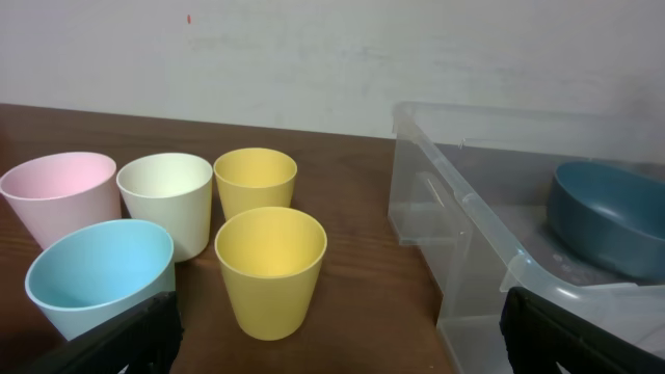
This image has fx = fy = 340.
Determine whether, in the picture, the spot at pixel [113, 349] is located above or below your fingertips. below
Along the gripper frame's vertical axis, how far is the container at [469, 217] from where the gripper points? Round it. down: 0.05 m
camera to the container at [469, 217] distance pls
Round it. 0.23 m
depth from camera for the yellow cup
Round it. 0.28 m
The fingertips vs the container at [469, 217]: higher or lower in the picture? lower
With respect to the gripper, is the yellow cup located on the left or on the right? left
